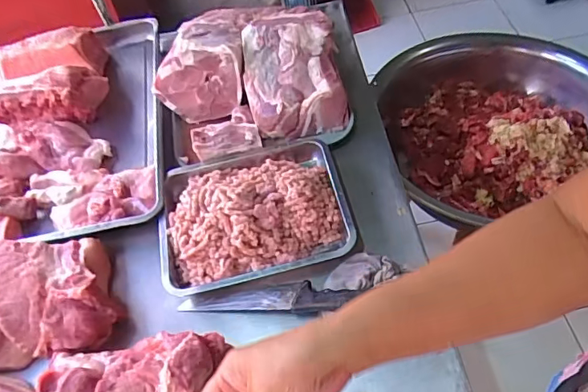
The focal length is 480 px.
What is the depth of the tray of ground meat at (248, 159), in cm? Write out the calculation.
Opposite edges: (158, 240), (346, 193)
Actual span ≈ 31.8 cm
Span in pixels = √((346 − 158)² + (240 − 193)²) = 194 px
Distance = focal length × actual span ÷ span in pixels = 480 × 31.8 ÷ 194 = 78.7 cm
